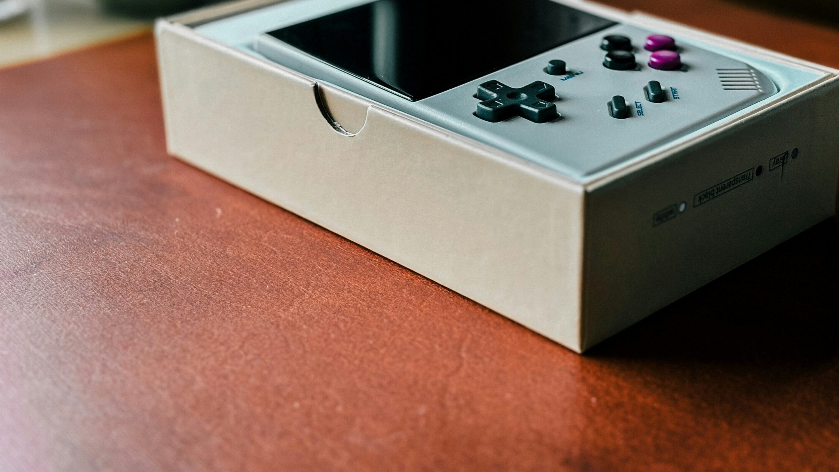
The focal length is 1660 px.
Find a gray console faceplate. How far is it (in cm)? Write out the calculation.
Location: (575, 102)
Edge pixels: (255, 47), (771, 94)
Size in pixels = √((771 − 255)² + (94 − 47)²) = 518 px
True size ≈ 12.6 cm
Depth = focal length × true size / size in pixels = 1660 × 12.6 / 518 = 40.4 cm
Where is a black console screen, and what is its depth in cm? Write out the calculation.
Location: (440, 36)
Edge pixels: (273, 36), (610, 21)
Size in pixels = √((610 − 273)² + (36 − 21)²) = 337 px
True size ≈ 9.1 cm
Depth = focal length × true size / size in pixels = 1660 × 9.1 / 337 = 44.8 cm
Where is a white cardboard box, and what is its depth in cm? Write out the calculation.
Location: (487, 187)
Edge pixels: (165, 123), (825, 216)
Size in pixels = √((825 − 165)² + (216 − 123)²) = 667 px
True size ≈ 16.0 cm
Depth = focal length × true size / size in pixels = 1660 × 16.0 / 667 = 39.8 cm
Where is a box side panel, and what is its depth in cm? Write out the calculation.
Location: (381, 182)
Edge pixels: (161, 71), (580, 279)
Size in pixels = √((580 − 161)² + (279 − 71)²) = 468 px
True size ≈ 11.4 cm
Depth = focal length × true size / size in pixels = 1660 × 11.4 / 468 = 40.4 cm
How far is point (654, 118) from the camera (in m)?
0.397
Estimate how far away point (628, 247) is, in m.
0.375
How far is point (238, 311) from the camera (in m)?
0.397
